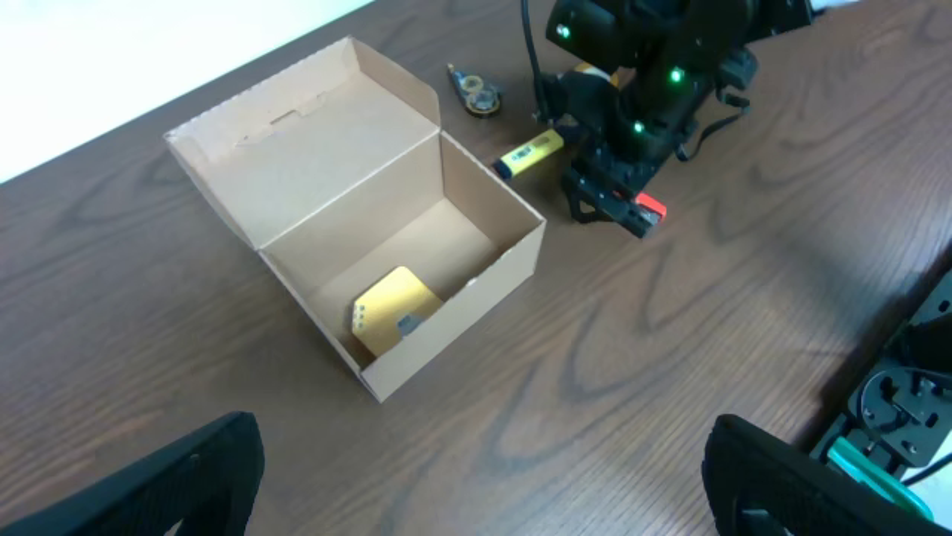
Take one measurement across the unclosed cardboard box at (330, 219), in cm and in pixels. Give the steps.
Real size ≈ 19.3 cm
Endpoints: (272, 270), (439, 127)
Size in the image = sqrt((439 - 272)^2 + (270 - 127)^2) = 220 px
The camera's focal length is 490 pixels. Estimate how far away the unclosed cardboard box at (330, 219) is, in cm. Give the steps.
Depth = focal length * real size / size in the image = 490 * 19.3 / 220 = 43.0 cm
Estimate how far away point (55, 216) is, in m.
0.509
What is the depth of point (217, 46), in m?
0.586
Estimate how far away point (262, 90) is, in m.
0.449
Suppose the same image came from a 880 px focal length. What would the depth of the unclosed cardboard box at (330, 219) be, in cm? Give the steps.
Depth = focal length * real size / size in the image = 880 * 19.3 / 220 = 77.2 cm
